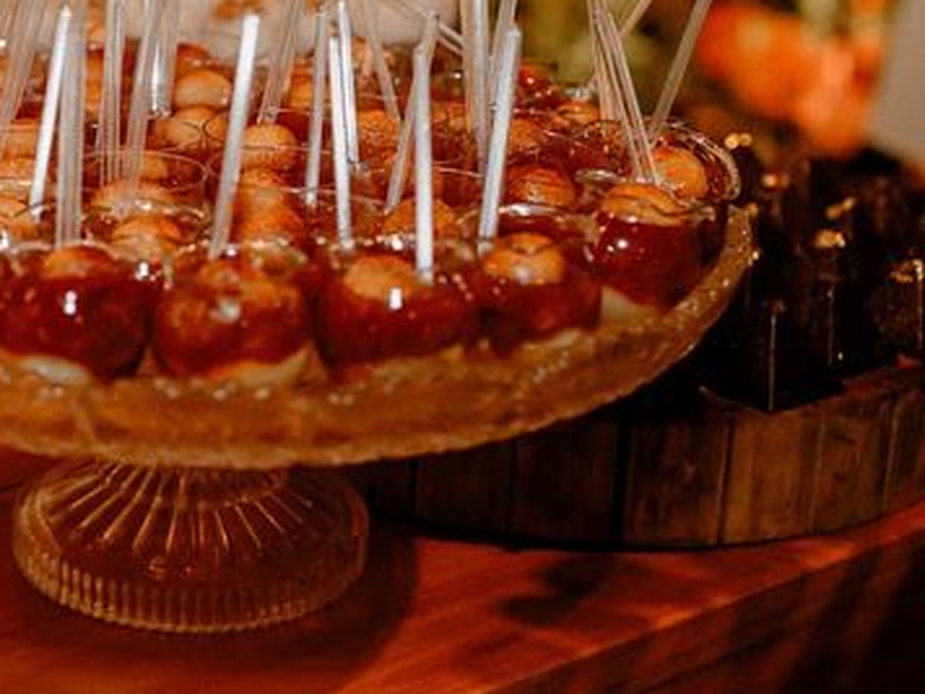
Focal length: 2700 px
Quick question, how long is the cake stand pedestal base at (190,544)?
10.7 centimeters
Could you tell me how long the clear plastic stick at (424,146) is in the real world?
7.2 centimeters
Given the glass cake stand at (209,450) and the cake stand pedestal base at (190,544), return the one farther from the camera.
The cake stand pedestal base
